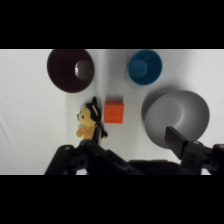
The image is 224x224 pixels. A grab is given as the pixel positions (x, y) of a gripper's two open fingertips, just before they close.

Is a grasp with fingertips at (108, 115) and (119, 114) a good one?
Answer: No

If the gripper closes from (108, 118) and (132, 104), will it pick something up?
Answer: No

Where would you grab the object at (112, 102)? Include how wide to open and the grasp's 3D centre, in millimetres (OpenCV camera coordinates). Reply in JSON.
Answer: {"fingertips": [[101, 110], [126, 111]], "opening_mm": 76, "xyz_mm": [6, -3, 367]}

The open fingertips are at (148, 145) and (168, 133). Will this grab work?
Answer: Yes

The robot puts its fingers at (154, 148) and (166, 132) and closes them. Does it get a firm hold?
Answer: Yes

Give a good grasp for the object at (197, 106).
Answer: [[167, 86], [167, 111]]

